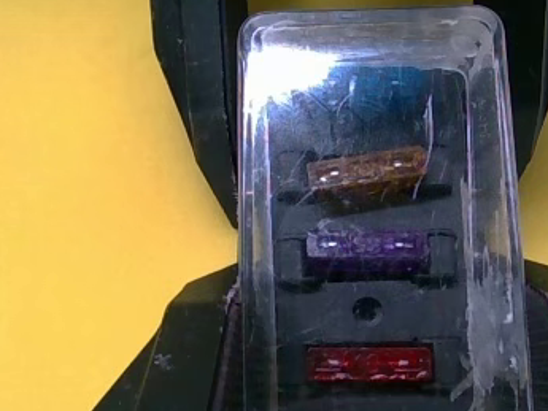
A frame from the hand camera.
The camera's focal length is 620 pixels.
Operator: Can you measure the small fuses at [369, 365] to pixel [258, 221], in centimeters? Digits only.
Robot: 2.5
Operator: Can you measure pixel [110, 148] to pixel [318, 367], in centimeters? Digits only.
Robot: 7.7
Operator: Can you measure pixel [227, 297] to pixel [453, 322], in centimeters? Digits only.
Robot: 3.1
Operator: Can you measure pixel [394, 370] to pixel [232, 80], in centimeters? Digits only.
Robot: 6.2
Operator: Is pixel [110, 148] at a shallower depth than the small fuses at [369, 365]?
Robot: nope
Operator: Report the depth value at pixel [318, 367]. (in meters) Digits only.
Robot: 0.084
